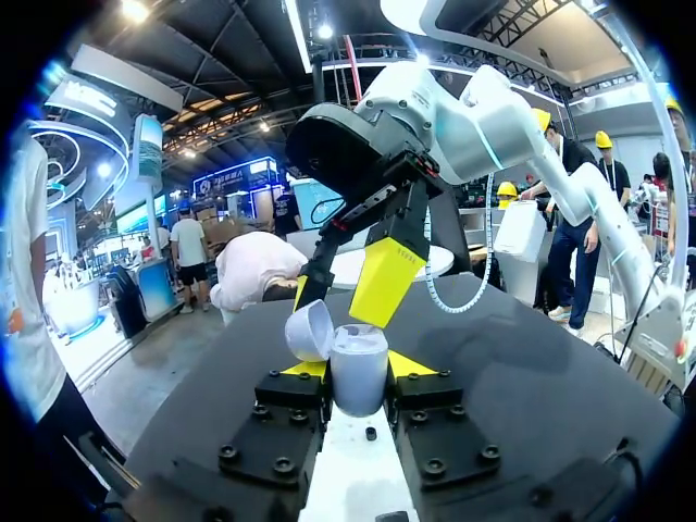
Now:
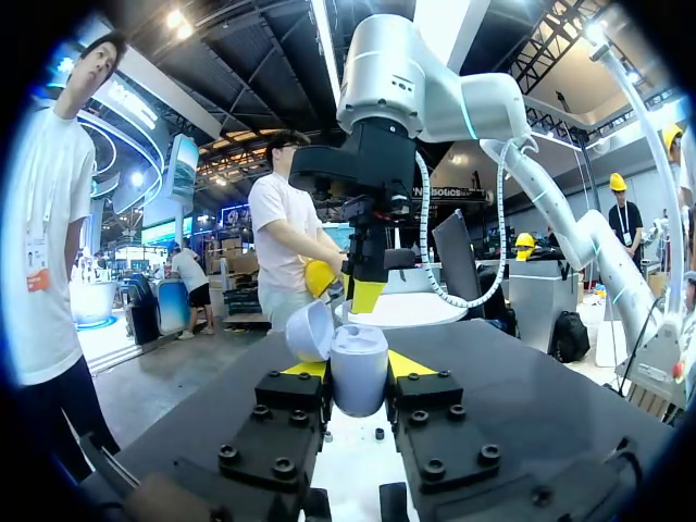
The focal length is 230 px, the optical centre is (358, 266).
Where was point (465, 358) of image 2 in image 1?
[459, 321]
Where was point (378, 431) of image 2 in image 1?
[366, 428]
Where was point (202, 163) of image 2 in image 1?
[169, 139]
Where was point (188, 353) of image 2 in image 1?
[176, 335]
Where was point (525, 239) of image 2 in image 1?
[507, 188]
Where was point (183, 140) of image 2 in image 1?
[145, 120]
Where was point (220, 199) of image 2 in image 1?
[190, 171]
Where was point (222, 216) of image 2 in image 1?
[194, 188]
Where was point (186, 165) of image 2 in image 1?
[151, 144]
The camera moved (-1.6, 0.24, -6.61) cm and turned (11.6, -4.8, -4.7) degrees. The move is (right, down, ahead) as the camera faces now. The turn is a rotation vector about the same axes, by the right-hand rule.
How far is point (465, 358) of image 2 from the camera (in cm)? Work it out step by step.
Same point in image 1: (459, 321)
Lens distortion: too large to triangulate
Depth: about 40.6 cm
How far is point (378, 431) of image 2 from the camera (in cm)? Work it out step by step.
Same point in image 1: (366, 428)
Lens distortion: too large to triangulate
Depth: about 21.1 cm
